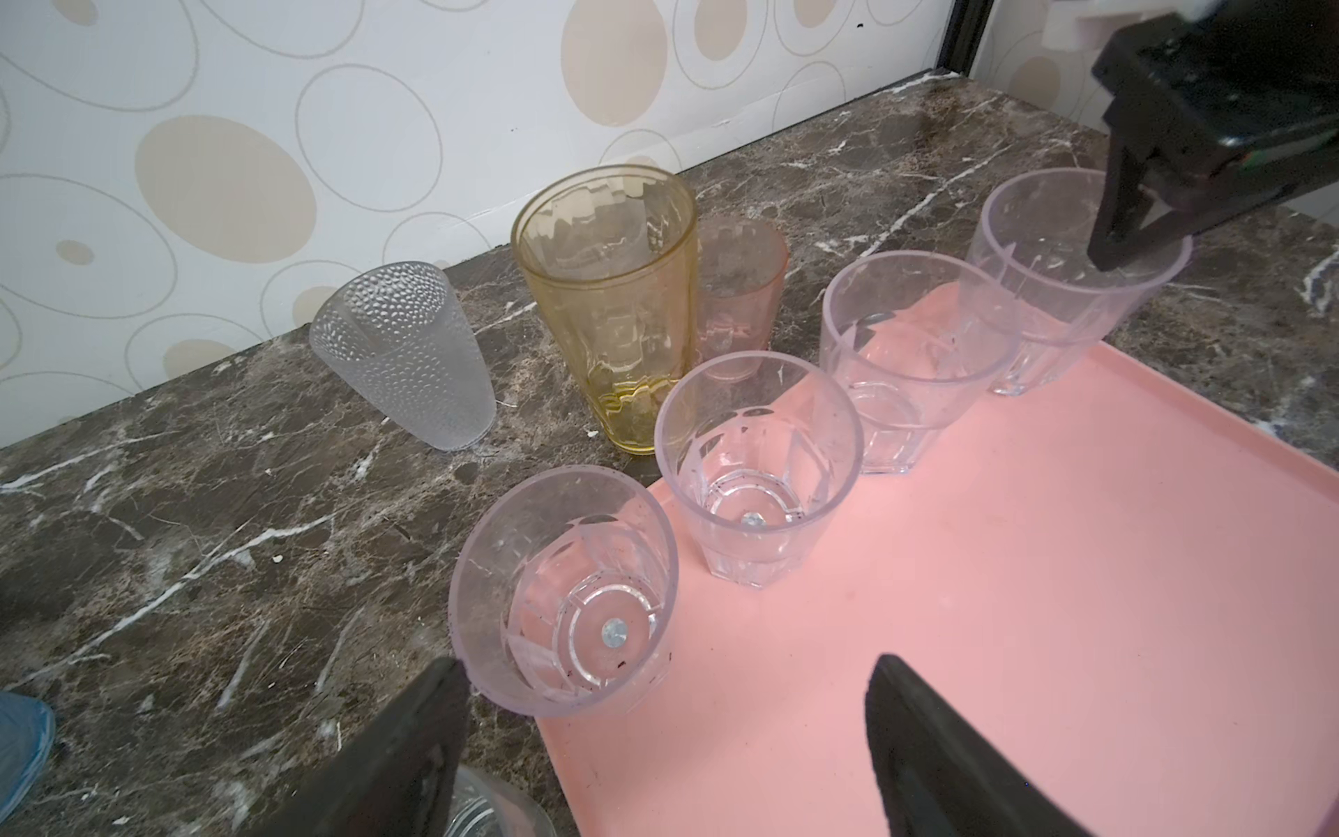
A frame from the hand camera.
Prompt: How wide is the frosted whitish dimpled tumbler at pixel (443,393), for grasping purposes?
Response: 7 centimeters

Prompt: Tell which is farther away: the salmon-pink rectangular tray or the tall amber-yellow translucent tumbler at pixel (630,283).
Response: the salmon-pink rectangular tray

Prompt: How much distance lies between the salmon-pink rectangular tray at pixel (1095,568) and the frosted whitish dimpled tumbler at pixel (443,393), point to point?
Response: 36 centimeters

